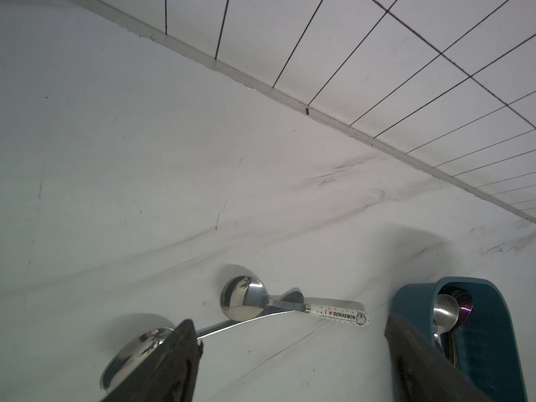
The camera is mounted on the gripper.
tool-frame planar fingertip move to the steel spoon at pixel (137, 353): Left: 11.2 centimetres; down: 8.9 centimetres
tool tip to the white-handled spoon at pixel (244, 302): 14.3 centimetres
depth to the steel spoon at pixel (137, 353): 17.4 centimetres
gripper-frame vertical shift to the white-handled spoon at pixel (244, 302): Down: 10.0 centimetres
